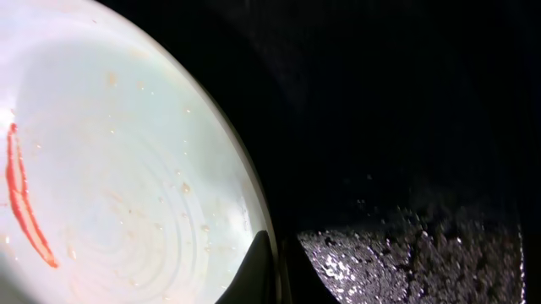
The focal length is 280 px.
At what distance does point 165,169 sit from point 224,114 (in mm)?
34

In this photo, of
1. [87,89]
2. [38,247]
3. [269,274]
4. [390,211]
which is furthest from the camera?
[38,247]

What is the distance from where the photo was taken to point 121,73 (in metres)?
0.11

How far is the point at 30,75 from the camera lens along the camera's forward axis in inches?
4.81

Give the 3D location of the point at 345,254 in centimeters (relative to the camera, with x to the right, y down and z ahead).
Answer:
(2.9, 3.9, 10.1)

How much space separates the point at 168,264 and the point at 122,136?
0.06 m

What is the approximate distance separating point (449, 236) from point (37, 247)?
19.4 centimetres

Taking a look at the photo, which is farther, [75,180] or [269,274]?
[75,180]

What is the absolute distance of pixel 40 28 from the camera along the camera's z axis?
11.4 centimetres

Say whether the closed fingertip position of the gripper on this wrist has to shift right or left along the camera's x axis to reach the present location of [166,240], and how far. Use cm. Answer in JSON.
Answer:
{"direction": "left", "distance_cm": 4.4}

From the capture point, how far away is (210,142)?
0.341 ft

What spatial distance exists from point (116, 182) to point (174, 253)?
4.1 cm

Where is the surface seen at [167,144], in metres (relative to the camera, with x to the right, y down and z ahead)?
(-0.040, -0.002, 0.109)

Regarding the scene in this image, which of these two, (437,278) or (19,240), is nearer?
(437,278)

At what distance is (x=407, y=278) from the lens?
0.10 m

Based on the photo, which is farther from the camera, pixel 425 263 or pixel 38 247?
pixel 38 247

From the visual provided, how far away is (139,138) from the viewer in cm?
11.2

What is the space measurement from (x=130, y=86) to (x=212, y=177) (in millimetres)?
49

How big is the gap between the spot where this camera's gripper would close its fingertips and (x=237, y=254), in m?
0.02

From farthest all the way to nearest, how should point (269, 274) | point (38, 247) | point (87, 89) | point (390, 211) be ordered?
1. point (38, 247)
2. point (87, 89)
3. point (390, 211)
4. point (269, 274)

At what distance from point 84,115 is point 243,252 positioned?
0.09m

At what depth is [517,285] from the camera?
87 millimetres

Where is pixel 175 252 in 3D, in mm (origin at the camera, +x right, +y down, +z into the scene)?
(-40, 44, 119)

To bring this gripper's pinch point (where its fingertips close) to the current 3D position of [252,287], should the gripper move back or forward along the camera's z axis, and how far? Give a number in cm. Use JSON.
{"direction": "back", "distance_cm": 3.2}

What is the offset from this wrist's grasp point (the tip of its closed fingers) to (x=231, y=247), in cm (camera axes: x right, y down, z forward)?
(-1.5, 0.4, 1.5)

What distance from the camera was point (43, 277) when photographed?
15.0cm

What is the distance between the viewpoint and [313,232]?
103 mm
